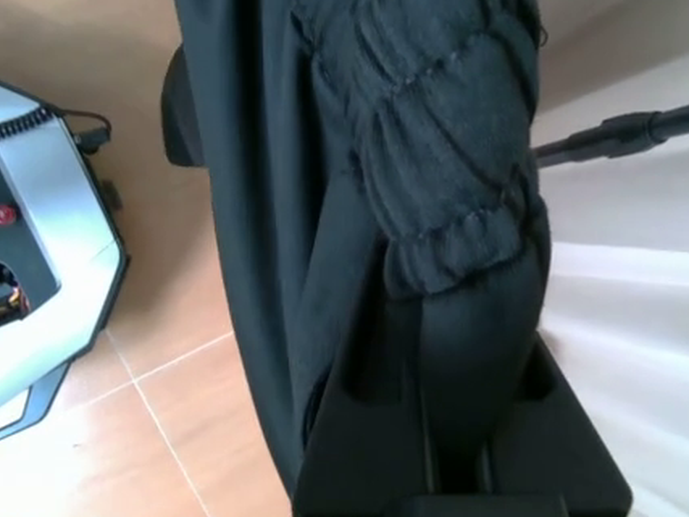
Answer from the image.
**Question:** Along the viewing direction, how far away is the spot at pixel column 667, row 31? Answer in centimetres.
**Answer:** Looks like 53.7 cm.

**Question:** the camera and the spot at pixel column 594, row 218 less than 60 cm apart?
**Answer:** No

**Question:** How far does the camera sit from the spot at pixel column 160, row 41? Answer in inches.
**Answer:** Somewhere near 42.7 in.

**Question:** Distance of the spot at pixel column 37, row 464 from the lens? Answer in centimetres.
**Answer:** Approximately 107.4 cm.

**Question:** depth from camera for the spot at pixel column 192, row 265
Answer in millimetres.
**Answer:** 1115 mm, roughly.

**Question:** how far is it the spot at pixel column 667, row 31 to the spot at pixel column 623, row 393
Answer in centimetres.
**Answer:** Just about 64.9 cm.

